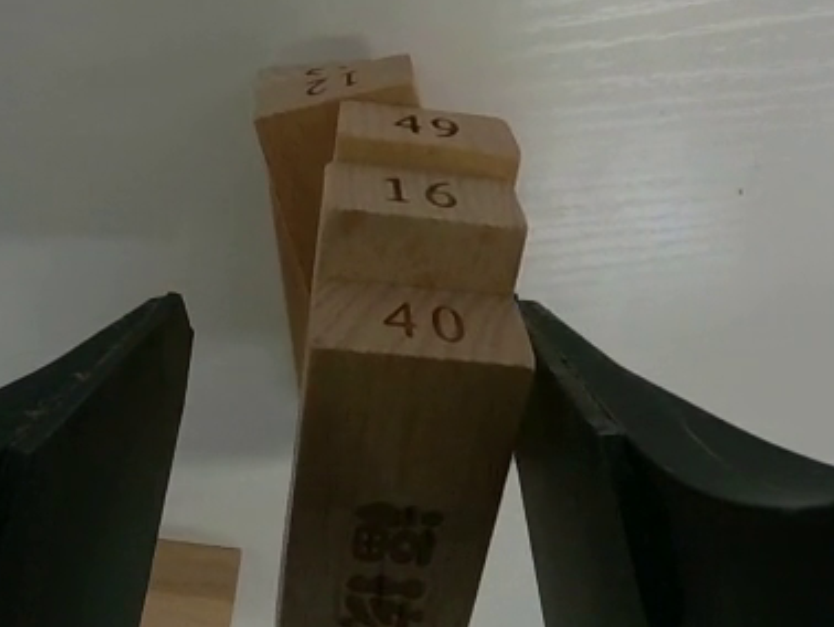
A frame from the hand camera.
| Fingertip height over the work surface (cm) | 2.1 |
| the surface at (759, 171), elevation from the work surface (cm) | 0.0 |
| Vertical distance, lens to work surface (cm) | 14.7 |
